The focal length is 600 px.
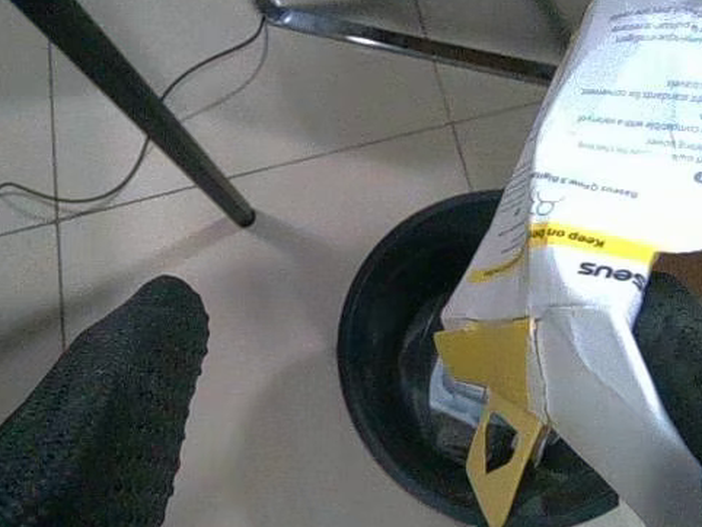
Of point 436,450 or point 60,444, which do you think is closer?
point 60,444

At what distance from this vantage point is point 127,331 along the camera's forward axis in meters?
0.078

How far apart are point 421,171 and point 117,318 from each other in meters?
0.706

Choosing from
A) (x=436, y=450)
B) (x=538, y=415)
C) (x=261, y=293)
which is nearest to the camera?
(x=538, y=415)

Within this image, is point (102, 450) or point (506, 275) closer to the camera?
point (102, 450)

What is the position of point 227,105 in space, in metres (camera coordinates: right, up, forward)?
(-0.169, 0.218, 0.817)

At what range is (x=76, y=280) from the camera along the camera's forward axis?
0.780 metres

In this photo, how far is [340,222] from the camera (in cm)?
75.8

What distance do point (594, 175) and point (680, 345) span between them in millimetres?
36

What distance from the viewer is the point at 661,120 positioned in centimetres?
10.6

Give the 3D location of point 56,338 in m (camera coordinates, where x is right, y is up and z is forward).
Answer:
(-0.383, -0.097, 0.767)

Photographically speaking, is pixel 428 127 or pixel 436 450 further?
pixel 428 127

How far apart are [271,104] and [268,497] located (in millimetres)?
501

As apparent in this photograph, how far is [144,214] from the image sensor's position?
2.581 ft

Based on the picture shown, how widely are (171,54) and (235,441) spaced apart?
544mm

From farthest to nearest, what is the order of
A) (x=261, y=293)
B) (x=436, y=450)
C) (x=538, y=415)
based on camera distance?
1. (x=261, y=293)
2. (x=436, y=450)
3. (x=538, y=415)

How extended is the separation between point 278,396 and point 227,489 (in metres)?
0.119

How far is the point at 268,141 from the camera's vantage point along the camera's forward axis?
79.6cm

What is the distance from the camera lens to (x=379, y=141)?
0.782 metres

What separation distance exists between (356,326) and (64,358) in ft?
1.309

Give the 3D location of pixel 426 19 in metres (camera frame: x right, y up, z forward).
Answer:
(0.104, 0.340, 0.825)

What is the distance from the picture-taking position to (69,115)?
843 mm

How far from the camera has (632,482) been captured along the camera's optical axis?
0.255ft
